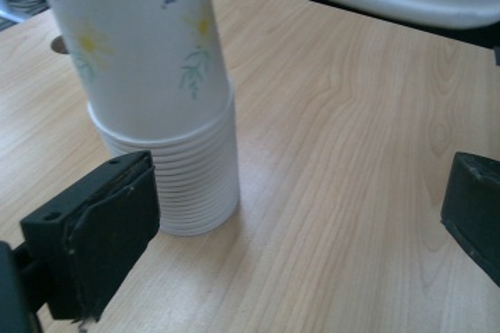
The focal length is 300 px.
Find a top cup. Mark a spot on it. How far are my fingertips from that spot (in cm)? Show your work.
Where the fingertips would meet: pixel (308, 171), depth ~ 11.2 cm
Top cup: pixel (143, 45), depth ~ 10.7 cm
Forward = object depth - fingertip depth = 10.7 - 11.2 = -0.5 cm
Right of the fingertips ~ -5.9 cm
Down from the fingertips ~ -4.5 cm
Distance = sqrt(forward**2 + right**2 + down**2) = sqrt((-0.5)**2 + (-5.9)**2 + (-4.5)**2) = 7.4 cm
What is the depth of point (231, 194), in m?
0.208
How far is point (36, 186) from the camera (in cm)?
22.8
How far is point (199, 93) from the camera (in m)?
0.131
